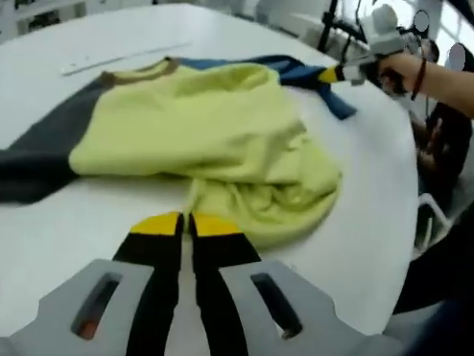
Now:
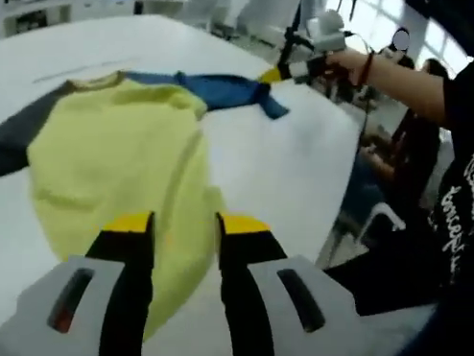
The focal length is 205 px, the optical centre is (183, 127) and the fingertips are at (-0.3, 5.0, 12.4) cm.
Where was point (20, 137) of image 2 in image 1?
[57, 145]
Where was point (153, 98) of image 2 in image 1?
[226, 84]
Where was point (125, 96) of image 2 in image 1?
[188, 85]
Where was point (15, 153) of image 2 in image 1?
[53, 167]
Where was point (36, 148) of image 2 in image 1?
[83, 155]
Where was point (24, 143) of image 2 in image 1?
[64, 151]
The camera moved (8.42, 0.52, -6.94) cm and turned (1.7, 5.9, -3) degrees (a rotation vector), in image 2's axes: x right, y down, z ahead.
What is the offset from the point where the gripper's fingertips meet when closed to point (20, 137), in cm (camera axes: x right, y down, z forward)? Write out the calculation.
In image 1: (57, 145)
Lens distortion: too large to triangulate
Estimated depth ≈ 23.3 cm
Right of the camera ≈ -24.3 cm
Down from the camera ≈ 1.6 cm
Offset = (right, down, depth) − fingertips = (-24.3, 1.6, 23.3) − (-0.3, 5.0, 12.4) = (-24.0, -3.4, 10.9) cm
Between the fingers? no
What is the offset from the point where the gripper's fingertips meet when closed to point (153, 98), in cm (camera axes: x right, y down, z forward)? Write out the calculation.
In image 1: (226, 84)
Lens distortion: small
With the camera's turn undone = (226, 84) rotated by (-1.7, -5.9, 3) degrees = (206, 93)
Shift in x = 206 − 153 = 53 px
Pixels from centre = 206 − 183 = 23 px
Depth = (focal length × move right − pixels from centre × move ahead) / shift = (205 × 8.42 − 23 × (-6.94)) / 53 = (1726.1 − (-159.62)) / 53 = 1885.72 / 53 = 35.6 cm
Right of the camera ≈ -5.4 cm
Down from the camera ≈ -5.1 cm
Offset = (right, down, depth) − fingertips = (-5.4, -5.1, 35.6) − (-0.3, 5.0, 12.4) = (-5.1, -10.1, 23.2) cm
Between the fingers? no
